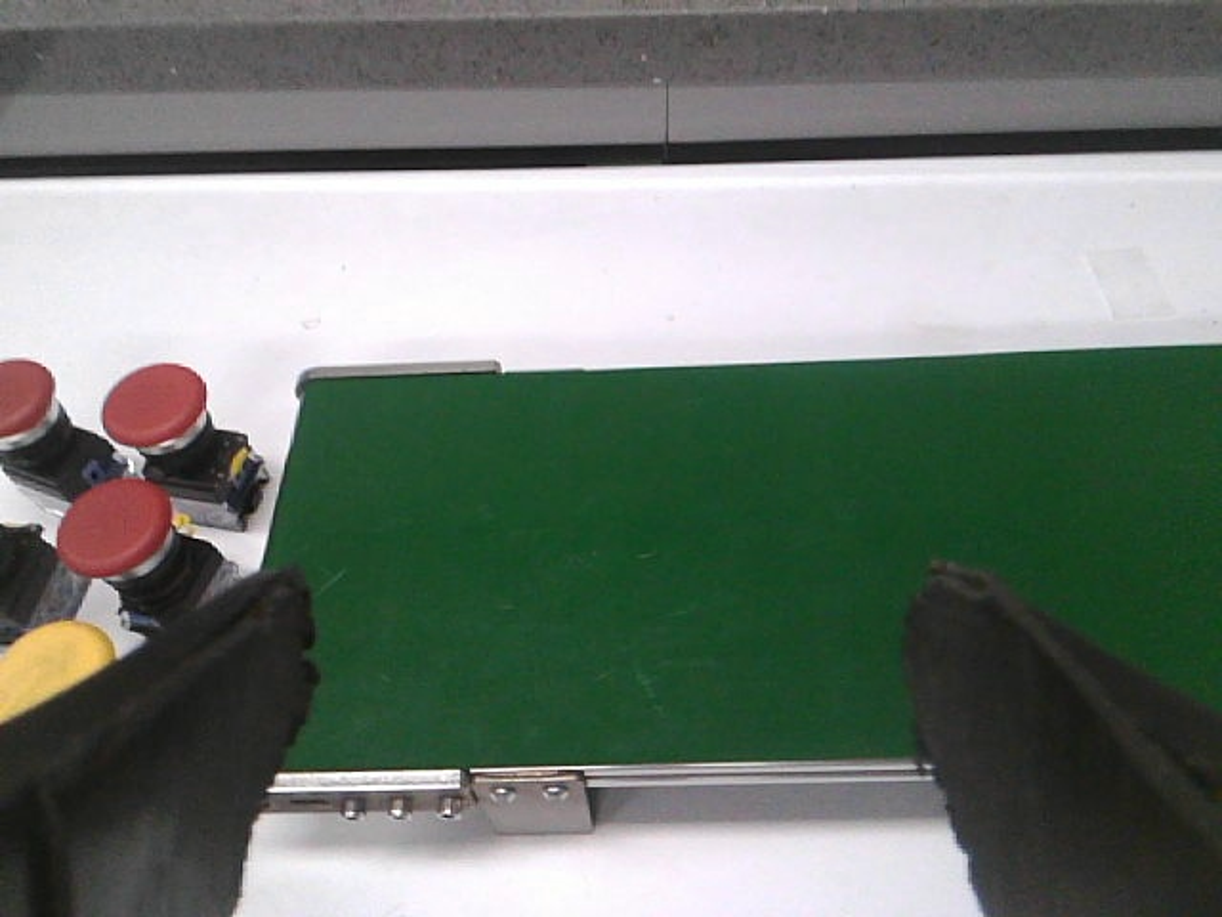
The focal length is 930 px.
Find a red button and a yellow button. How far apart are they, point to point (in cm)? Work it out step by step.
Red button: pixel (117, 524), depth ≈ 32.0 cm
Yellow button: pixel (58, 654), depth ≈ 29.4 cm
Offset in the image plane ≈ 3.8 cm
Depth offset = 32.0 - 29.4 = 2.6 cm
Straight-line distance = √(offset in the image plane² + depth offset²) = √(3.8² + 2.6²) = 4.6 cm
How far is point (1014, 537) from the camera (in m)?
0.31
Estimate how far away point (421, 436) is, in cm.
34.6
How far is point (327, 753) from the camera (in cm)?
28.0
